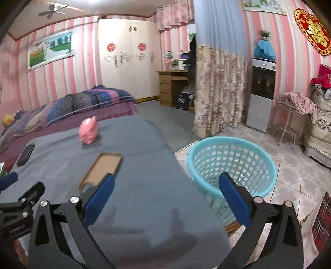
depth at pixel [210, 76]:
101.0 centimeters
range to pixel [125, 232]:
15.8 centimeters
sensor-to-pixel [266, 77] distance:
116.2 centimeters
distance from camera to pixel [270, 88]:
117.1 centimeters
